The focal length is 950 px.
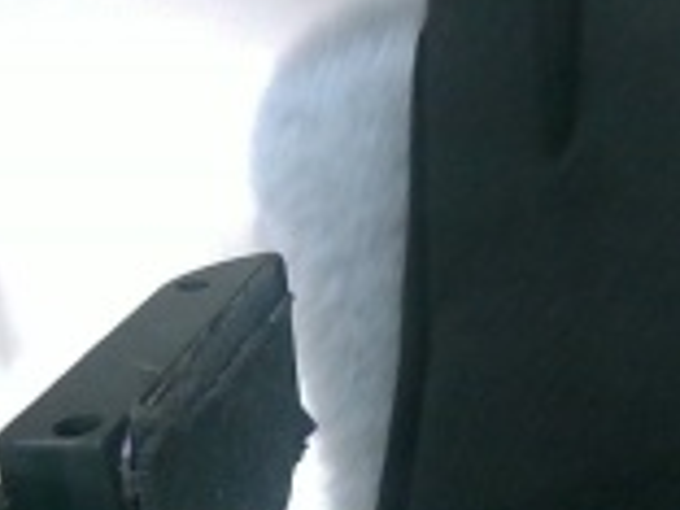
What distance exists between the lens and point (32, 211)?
0.774 ft

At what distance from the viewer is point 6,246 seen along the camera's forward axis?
0.23 m

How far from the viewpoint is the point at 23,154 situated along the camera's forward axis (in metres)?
0.24

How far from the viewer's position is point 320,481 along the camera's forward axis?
207 millimetres

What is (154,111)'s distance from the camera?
0.24m

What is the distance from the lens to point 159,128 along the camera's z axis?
24.0cm
